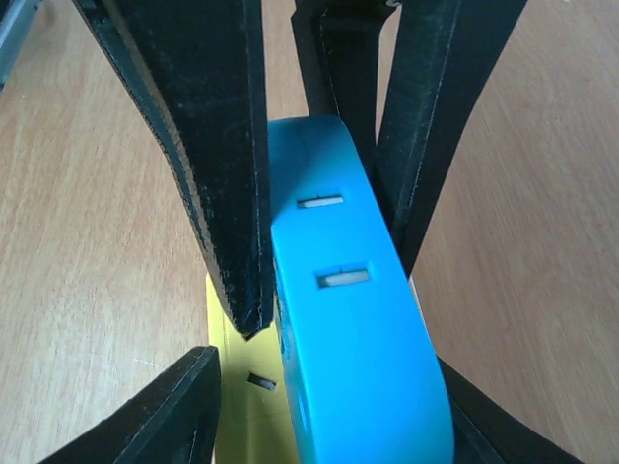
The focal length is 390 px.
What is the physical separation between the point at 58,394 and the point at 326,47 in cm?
19.2

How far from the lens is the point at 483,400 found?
2.56 inches

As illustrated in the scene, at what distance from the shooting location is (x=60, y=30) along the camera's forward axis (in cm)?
31.3

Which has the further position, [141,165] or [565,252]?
[141,165]

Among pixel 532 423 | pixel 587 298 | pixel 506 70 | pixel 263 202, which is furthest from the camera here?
pixel 506 70

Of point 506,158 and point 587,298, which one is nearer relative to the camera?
point 587,298

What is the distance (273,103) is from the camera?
27.1cm

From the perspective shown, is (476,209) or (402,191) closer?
(402,191)

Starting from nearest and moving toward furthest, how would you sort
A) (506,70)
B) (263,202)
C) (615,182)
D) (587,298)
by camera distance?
(263,202) < (587,298) < (615,182) < (506,70)

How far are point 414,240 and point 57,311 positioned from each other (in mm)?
200

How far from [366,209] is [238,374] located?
63mm

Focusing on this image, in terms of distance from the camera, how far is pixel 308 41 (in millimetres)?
90

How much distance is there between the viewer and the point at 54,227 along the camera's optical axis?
0.223m

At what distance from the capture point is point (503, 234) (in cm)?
22.0

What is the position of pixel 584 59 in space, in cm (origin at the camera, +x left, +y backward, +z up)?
(-20.9, -29.3, 13.1)

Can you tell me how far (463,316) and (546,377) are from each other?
0.147ft

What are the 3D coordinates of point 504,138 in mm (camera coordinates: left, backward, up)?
(-128, -255, 62)

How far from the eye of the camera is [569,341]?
7.49 inches

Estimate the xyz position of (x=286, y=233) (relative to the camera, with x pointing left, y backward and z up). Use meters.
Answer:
(0.003, -0.054, 0.000)

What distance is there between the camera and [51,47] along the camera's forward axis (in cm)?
30.2

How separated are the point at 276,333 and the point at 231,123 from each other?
71 mm

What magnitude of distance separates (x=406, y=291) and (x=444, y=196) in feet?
0.641

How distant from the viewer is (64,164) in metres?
0.245
